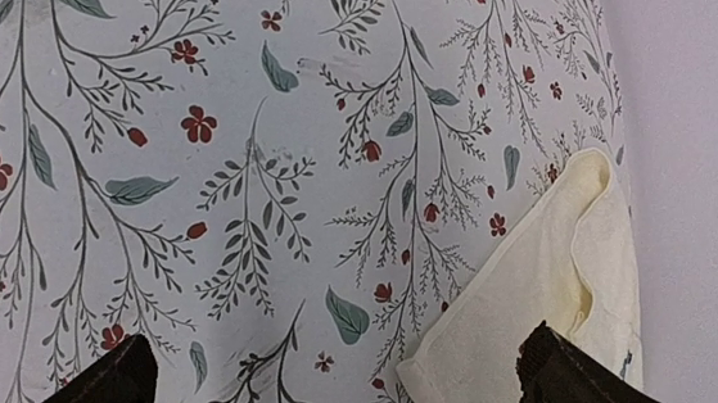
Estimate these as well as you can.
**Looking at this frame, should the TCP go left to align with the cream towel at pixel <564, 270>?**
No

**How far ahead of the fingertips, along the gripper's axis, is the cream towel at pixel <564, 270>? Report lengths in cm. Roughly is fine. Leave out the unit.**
16

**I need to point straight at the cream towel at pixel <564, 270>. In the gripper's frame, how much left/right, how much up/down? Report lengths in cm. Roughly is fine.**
18 to the right, then 13 down

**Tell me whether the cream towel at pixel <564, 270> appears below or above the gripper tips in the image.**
Above

